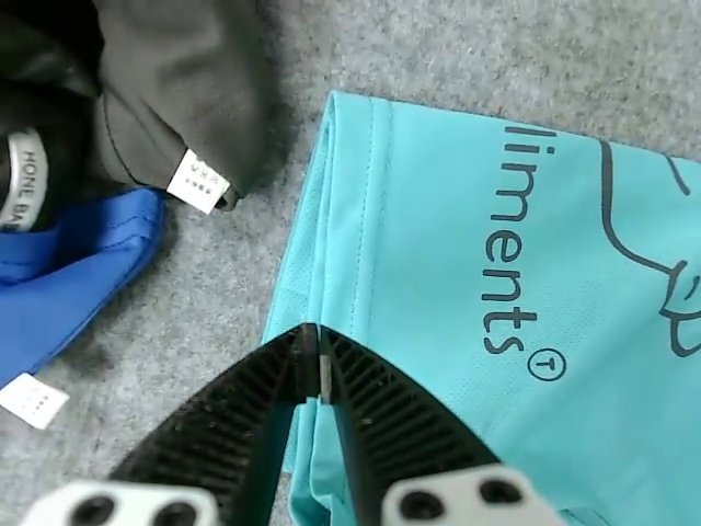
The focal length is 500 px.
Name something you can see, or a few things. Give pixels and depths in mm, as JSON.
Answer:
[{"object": "dark grey shirt", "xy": [187, 99], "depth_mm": 137}, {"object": "blue shirt", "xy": [67, 274], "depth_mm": 155}]

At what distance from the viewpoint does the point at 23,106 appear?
141 millimetres

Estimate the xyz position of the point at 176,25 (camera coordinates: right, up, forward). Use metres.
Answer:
(-0.041, 0.058, 0.127)

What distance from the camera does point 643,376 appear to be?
173 millimetres

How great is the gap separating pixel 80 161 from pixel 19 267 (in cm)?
3.8

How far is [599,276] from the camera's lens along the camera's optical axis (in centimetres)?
16.9

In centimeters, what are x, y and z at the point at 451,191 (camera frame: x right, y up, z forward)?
(3.8, 2.1, 16.6)

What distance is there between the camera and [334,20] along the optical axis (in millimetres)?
172

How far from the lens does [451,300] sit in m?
0.168

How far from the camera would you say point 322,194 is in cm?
16.9

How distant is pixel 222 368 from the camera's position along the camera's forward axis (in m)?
0.181

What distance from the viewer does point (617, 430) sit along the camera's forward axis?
17.3 cm

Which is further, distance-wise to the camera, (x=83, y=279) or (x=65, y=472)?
(x=65, y=472)

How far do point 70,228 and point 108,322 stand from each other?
0.117 ft

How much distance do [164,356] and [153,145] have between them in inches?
3.01

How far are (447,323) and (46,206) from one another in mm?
130

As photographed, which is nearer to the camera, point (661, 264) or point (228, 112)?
point (228, 112)
